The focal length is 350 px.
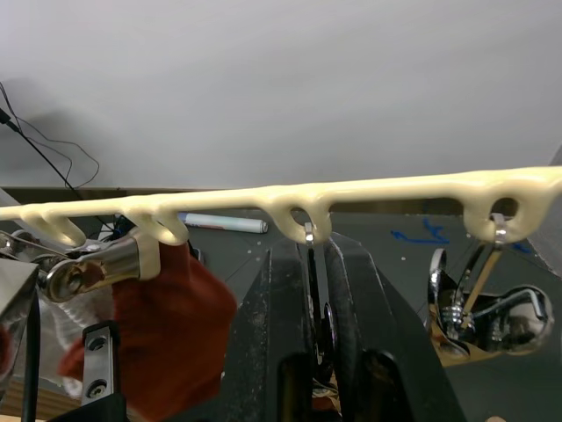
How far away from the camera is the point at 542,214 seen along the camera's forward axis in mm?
68

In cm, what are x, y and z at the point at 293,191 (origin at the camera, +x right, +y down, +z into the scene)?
(0.3, -0.5, 8.1)

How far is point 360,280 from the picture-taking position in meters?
0.071

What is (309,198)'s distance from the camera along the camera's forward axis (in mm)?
79

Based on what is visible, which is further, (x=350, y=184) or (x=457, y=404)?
(x=350, y=184)

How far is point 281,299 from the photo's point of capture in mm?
67

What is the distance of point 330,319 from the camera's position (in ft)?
0.236

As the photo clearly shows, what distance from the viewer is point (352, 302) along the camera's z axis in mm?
65

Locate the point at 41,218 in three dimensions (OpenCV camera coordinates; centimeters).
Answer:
(-7.6, 0.2, 10.6)

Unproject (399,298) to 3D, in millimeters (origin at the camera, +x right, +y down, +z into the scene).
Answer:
(23, 17, 67)

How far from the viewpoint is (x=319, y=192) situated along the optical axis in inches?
3.09

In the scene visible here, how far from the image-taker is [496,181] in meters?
0.068

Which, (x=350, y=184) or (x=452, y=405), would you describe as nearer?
(x=452, y=405)

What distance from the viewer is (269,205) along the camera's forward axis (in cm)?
8.3

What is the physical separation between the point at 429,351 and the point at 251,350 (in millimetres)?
31

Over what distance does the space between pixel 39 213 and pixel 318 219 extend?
88 mm

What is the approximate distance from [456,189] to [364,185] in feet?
0.061

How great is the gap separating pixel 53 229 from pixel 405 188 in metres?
0.107
